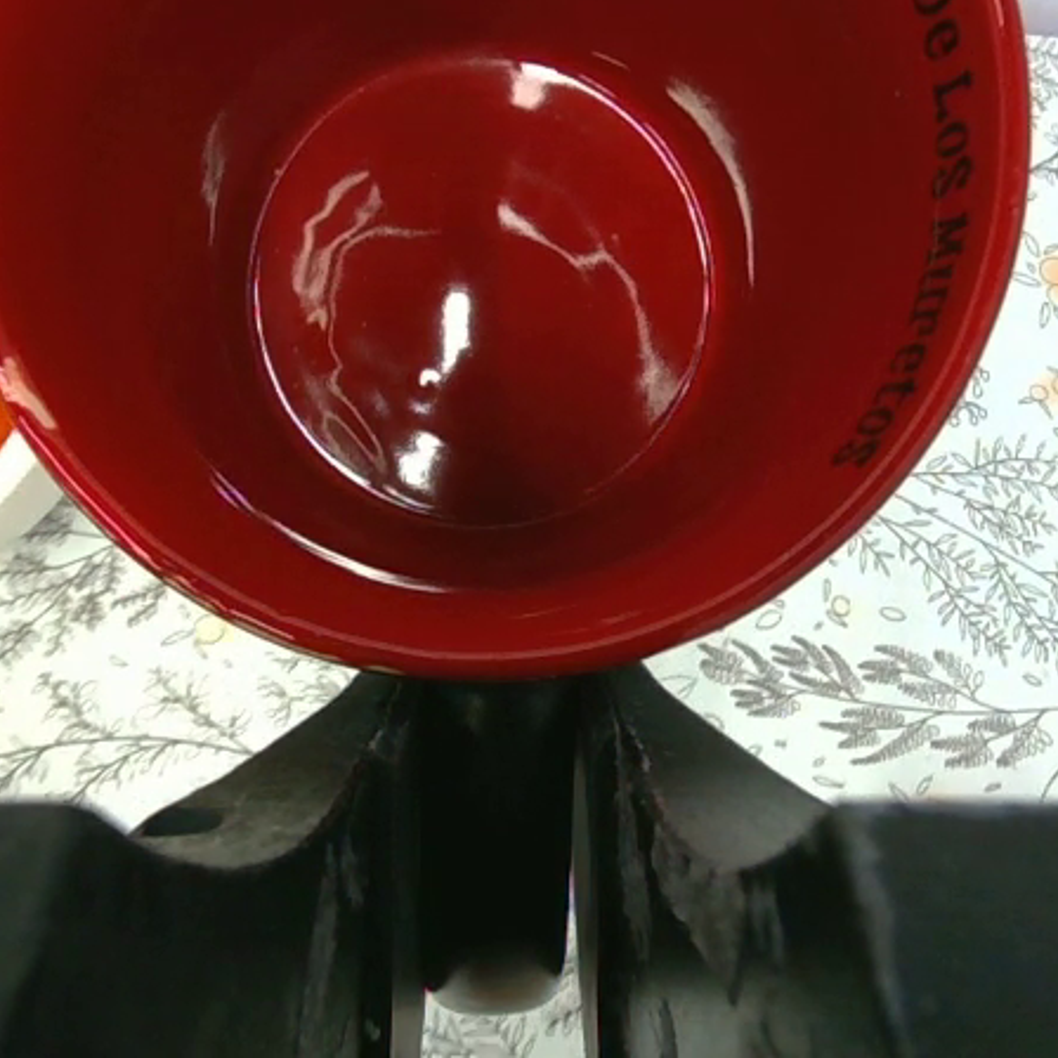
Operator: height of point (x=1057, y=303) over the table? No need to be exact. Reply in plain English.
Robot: Relative to the table, the height of point (x=1057, y=303) is 0cm.
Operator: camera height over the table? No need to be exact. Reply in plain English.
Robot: The lens's height over the table is 31cm.
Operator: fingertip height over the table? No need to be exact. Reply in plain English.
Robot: The tool tip's height over the table is 16cm.
